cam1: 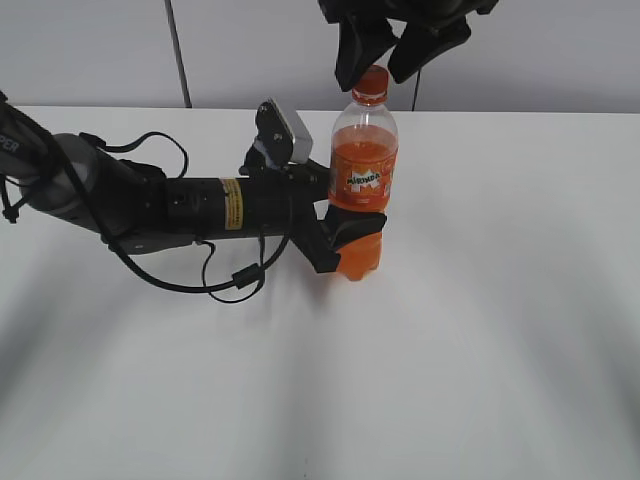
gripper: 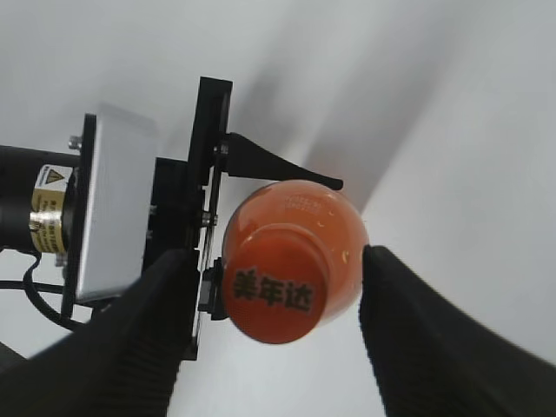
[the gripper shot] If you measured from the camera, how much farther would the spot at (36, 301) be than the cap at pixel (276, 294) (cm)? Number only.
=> 16.3
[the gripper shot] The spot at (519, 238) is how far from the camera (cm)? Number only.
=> 32.9
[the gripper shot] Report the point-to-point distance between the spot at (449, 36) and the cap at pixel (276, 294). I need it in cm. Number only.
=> 29.6
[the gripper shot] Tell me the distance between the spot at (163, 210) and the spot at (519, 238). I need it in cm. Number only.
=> 26.9
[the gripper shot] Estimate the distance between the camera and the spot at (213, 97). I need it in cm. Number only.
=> 24.5
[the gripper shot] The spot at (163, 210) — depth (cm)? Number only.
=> 21.3
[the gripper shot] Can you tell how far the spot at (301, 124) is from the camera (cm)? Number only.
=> 35.5
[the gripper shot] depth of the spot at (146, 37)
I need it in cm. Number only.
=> 37.7
